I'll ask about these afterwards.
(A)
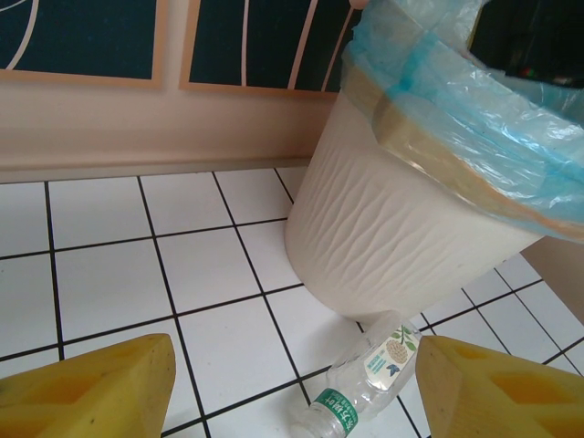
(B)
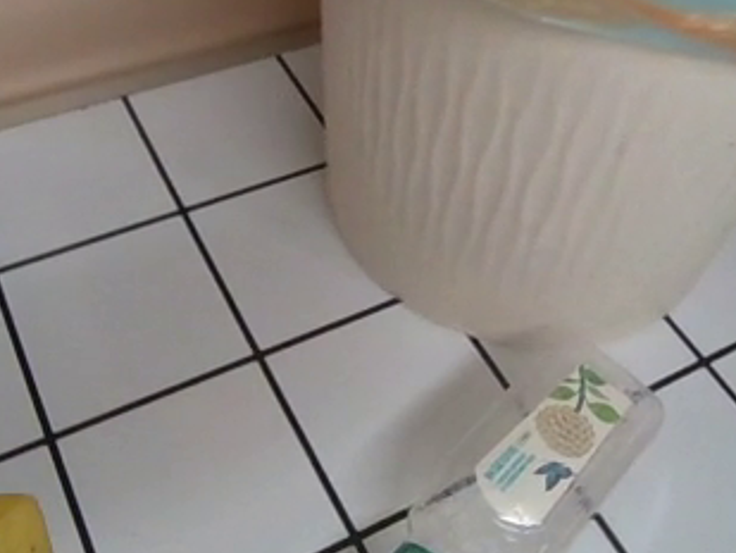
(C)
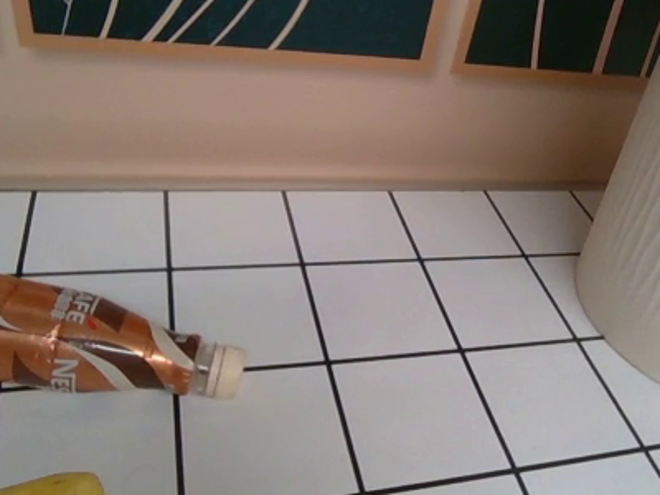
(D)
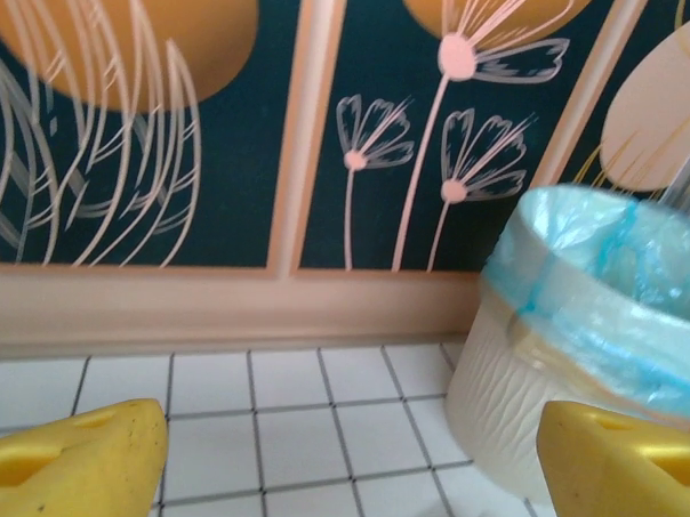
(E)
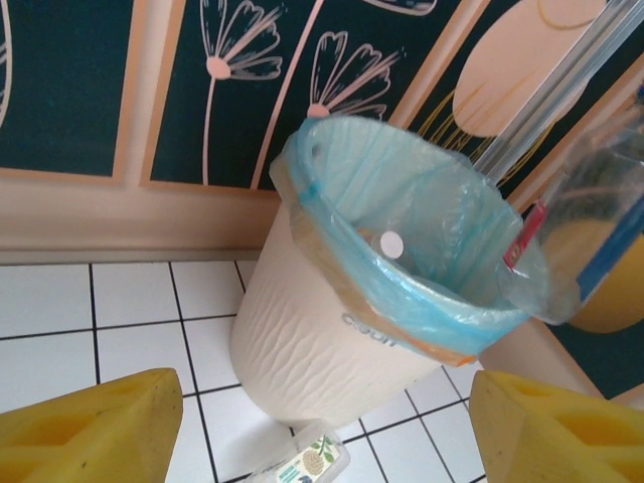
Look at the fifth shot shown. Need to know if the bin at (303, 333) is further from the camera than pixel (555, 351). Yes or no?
no

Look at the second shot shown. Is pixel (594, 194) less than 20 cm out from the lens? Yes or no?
no

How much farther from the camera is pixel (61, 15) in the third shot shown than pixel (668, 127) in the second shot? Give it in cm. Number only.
19.7

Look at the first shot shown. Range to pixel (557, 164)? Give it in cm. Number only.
21.8

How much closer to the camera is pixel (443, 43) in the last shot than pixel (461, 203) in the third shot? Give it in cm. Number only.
9.9

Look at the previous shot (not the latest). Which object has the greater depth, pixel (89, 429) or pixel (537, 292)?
pixel (537, 292)

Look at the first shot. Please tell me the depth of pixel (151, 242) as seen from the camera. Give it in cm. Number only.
40.7

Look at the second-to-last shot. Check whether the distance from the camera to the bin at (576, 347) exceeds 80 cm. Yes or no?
no

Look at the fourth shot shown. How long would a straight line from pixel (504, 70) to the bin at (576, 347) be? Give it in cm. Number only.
32.7

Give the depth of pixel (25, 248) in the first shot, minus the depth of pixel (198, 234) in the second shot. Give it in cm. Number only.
-14.5

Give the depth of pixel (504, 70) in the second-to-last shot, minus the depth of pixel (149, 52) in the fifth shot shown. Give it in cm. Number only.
13.1

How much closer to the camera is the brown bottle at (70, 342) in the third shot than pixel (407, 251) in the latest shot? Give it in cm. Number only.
14.2

